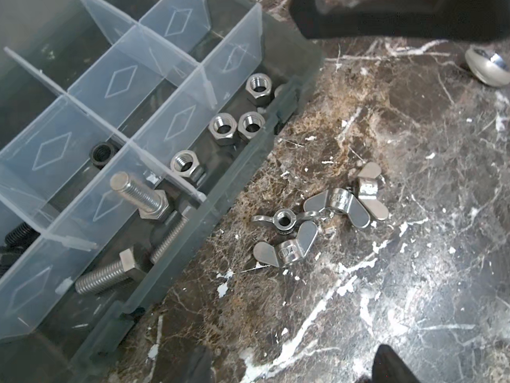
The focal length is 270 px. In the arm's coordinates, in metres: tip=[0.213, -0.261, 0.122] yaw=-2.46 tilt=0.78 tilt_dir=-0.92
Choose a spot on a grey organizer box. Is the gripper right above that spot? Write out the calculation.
Grey organizer box: at (35, 338)
Spot straight below the gripper: (283, 329)
Error right in the image ≈ -0.179 m
Error up in the image ≈ -0.004 m
Image right, in the arm's axes = (cos(yaw), sin(yaw)) = (cos(-2.46), sin(-2.46)) = (-0.777, -0.630)
Image up, in the arm's axes = (-sin(yaw), cos(yaw)) = (0.630, -0.777)
Move = error right × image right + error up × image up = -0.179 × (-0.777, -0.630) + (-0.004) × (0.630, -0.777) = (0.137, 0.116) m
New position = tip + move = (0.213, -0.261) + (0.137, 0.116) = (0.350, -0.145) m
Length of the move = √(0.137² + 0.116²) = 0.180 m
Lined up (within 0.02 m)? 0.180 ≥ 0.02, so no
